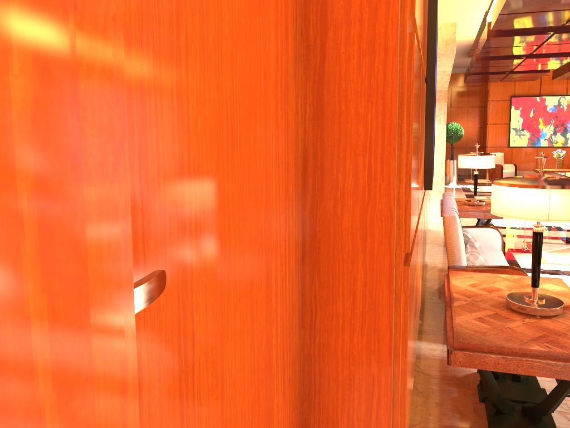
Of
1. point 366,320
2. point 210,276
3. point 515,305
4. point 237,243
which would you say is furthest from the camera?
point 515,305

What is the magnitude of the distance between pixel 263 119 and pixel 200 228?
1.47 ft

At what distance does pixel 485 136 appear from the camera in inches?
761

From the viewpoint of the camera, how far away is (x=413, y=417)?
2.64m

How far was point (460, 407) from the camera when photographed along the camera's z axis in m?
2.75

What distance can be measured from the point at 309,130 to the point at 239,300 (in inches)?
28.4

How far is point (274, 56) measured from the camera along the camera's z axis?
1411 millimetres

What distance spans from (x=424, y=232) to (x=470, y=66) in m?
11.0

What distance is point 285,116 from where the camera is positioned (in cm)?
153

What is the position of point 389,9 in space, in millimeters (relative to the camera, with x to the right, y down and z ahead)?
(337, -594, 1586)

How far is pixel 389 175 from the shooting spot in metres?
1.64

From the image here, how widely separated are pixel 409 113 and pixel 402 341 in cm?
81

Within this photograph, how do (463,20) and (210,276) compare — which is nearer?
(210,276)

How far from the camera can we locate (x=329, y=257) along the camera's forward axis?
5.70 feet

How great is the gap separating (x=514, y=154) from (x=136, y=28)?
18.3m

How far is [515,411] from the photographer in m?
2.52

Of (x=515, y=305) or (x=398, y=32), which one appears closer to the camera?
(x=398, y=32)

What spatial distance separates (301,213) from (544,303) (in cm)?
153

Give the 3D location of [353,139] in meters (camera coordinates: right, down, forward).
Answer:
(0.23, -0.18, 1.67)

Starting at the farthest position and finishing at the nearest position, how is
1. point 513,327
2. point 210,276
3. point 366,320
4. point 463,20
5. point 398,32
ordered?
point 463,20 > point 513,327 > point 366,320 > point 398,32 > point 210,276

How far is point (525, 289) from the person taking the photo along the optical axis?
9.46 feet

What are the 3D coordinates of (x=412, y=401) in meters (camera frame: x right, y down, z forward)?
(0.73, 1.18, 2.81)

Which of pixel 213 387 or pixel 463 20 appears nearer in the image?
pixel 213 387
